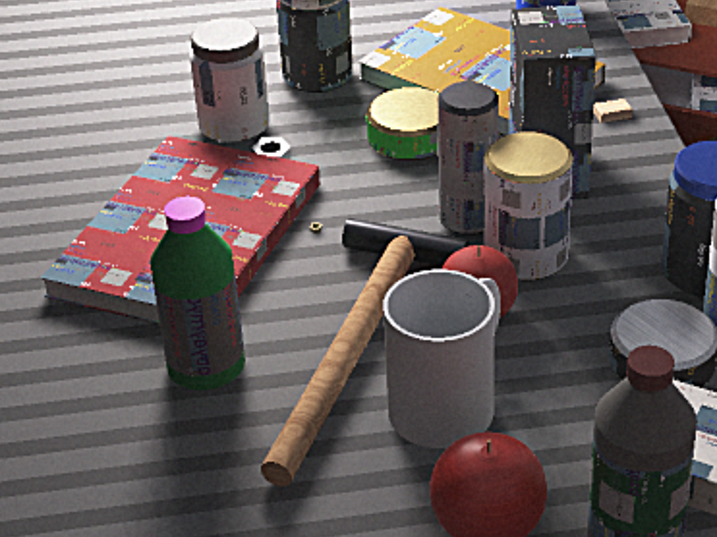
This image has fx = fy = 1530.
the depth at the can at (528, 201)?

1.26 meters

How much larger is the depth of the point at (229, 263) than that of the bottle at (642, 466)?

0.18 meters

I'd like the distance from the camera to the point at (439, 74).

1.55 meters

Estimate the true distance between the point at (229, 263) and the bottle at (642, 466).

0.36 meters

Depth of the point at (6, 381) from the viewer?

1.25 meters

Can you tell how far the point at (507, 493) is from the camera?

1.04 meters

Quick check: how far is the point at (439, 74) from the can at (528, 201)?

0.33 meters

